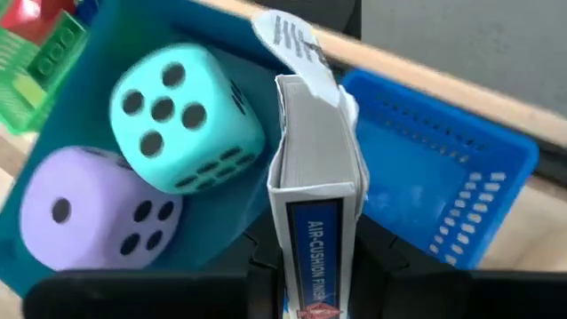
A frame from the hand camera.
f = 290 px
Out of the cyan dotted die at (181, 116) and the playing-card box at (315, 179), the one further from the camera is the cyan dotted die.
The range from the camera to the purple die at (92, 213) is seven inches.
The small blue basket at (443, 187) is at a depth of eight inches.
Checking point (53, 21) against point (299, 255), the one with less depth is point (299, 255).
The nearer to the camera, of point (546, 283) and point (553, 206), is point (546, 283).
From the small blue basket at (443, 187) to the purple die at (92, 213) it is nine inches.
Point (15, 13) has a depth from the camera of ten inches.
